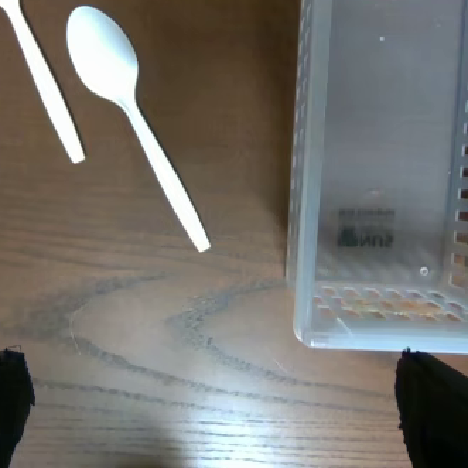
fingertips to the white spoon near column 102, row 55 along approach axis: 22.5 cm.
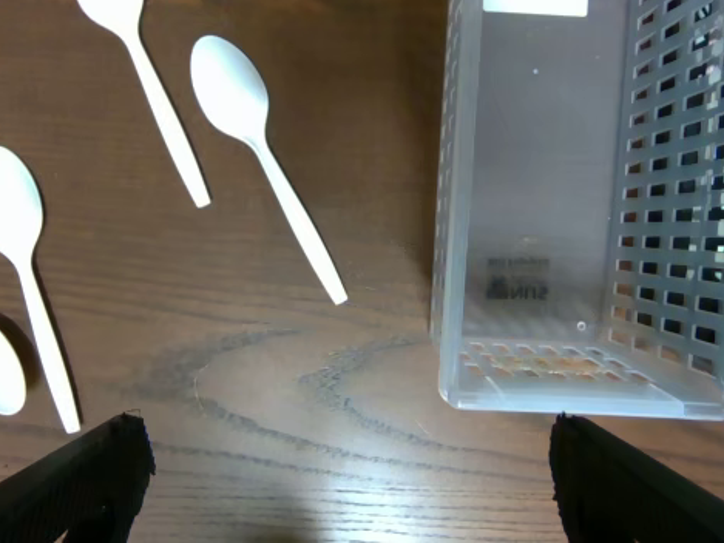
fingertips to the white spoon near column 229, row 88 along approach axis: 22.5 cm.
